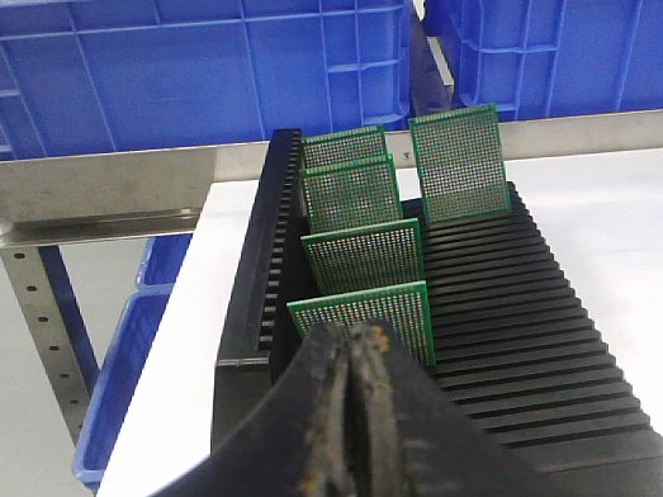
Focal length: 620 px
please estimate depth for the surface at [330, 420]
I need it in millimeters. About 89 mm
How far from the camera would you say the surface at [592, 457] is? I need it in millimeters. About 256 mm
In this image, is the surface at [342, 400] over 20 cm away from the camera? No
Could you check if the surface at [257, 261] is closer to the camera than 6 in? No
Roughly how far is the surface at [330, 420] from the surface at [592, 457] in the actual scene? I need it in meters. About 0.207 m
